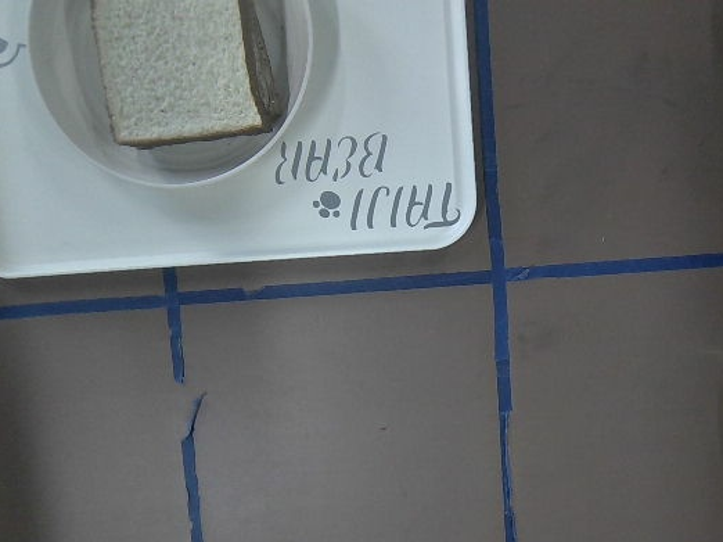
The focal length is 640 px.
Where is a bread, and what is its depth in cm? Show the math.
Pixel: (186, 65)
Edge pixels: (102, 76), (266, 54)
Apparent size = sqrt((266 - 102)**2 + (76 - 54)**2) = 165 px
Real size ~ 10.9 cm
Depth = focal length * real size / apparent size = 640 * 10.9 / 165 = 42.3 cm
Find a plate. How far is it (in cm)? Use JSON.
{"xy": [60, 24], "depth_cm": 46.4}
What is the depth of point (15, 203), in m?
0.478
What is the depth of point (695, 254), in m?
0.468
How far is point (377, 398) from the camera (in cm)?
48.6
